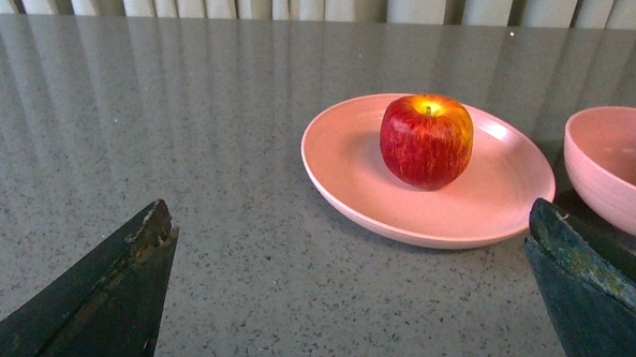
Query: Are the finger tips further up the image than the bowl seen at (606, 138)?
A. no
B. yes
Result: A.
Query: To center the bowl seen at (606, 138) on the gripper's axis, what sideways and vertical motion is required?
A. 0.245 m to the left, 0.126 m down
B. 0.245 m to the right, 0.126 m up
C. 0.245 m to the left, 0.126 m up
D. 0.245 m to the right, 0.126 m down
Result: D.
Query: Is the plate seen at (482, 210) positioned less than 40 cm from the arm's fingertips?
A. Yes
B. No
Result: A.
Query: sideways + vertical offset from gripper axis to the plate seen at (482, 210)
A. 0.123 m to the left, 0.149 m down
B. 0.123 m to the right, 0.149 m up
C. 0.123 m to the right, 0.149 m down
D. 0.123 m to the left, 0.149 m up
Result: C.
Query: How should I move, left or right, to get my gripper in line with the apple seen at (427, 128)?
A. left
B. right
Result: B.
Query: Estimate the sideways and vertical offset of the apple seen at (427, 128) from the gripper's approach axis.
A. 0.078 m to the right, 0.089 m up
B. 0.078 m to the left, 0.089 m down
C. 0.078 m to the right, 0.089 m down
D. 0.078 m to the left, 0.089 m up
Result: C.
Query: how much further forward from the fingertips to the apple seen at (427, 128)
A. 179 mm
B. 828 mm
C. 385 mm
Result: A.
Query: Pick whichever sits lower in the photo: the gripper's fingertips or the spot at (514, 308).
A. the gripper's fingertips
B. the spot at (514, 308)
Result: B.
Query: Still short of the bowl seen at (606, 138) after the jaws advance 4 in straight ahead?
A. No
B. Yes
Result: B.
